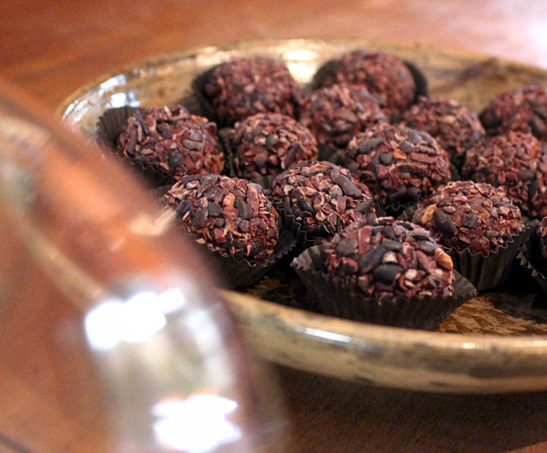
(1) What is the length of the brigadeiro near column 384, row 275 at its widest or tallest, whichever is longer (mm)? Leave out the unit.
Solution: 42
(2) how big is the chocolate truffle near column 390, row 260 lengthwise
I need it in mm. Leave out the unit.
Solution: 30
